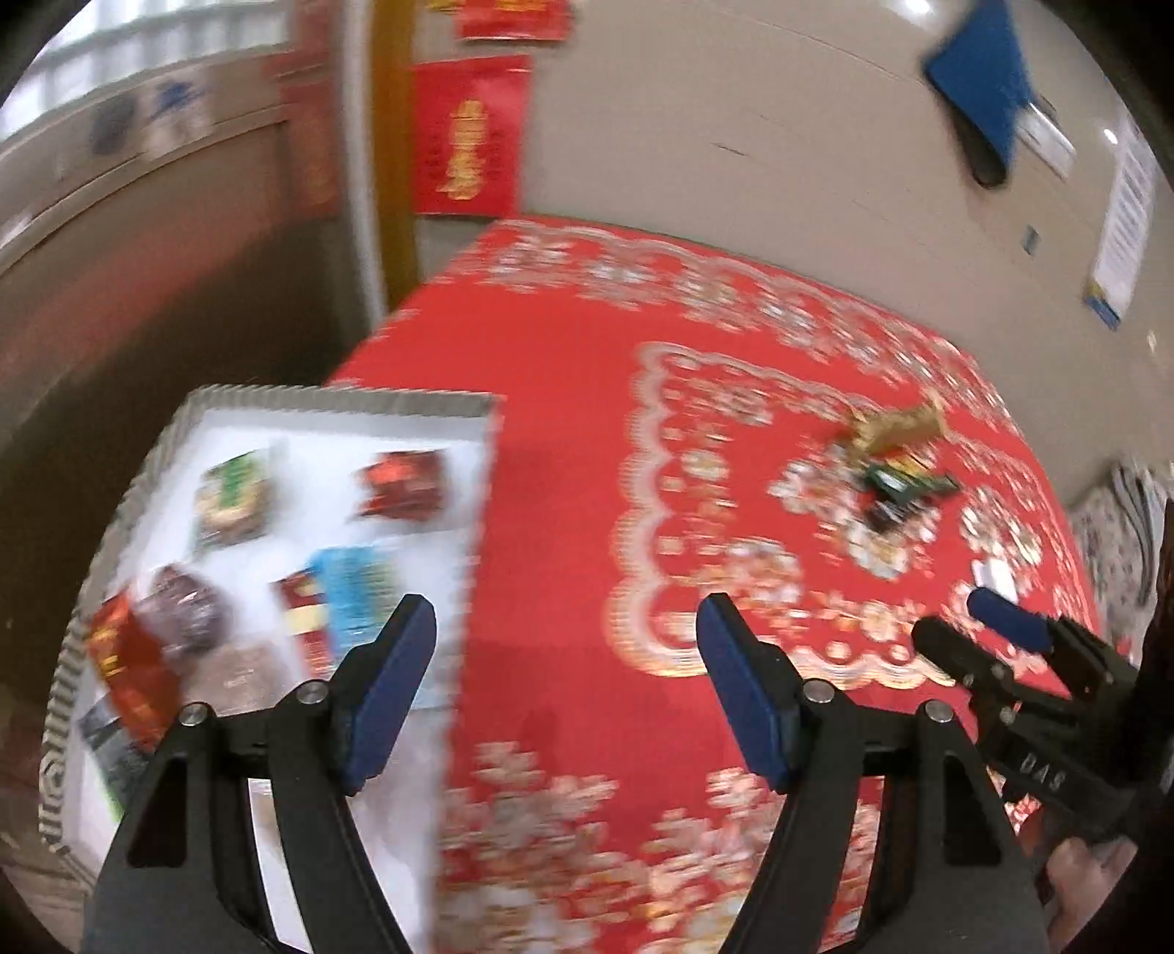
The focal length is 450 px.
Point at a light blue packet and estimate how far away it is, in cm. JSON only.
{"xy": [353, 586], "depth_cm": 17.7}
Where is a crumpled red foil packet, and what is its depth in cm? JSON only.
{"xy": [400, 485], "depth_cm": 20.1}
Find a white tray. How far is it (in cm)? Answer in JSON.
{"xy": [468, 508], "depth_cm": 24.0}
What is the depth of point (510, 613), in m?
0.209
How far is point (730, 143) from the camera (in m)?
0.459
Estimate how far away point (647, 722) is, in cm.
18.0
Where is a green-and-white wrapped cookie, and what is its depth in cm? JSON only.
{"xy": [235, 496], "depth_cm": 20.2}
